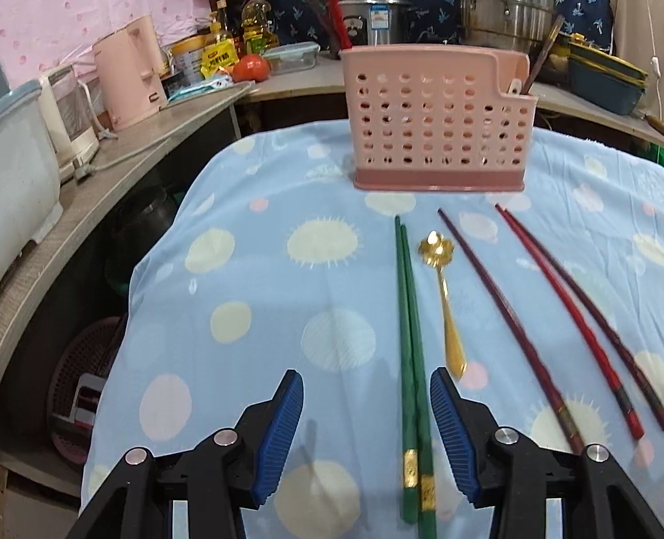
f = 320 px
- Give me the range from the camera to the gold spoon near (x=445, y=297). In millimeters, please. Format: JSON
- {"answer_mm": 212}
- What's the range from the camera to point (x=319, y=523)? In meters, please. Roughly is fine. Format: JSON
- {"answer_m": 0.12}
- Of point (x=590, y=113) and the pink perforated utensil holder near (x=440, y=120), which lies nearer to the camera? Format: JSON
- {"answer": "pink perforated utensil holder near (x=440, y=120)"}
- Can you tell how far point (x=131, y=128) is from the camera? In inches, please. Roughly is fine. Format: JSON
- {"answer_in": 22}
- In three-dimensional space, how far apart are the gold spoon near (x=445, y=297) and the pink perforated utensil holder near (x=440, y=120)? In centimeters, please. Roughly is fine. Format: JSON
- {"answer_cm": 16}
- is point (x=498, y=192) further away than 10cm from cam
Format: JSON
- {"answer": true}
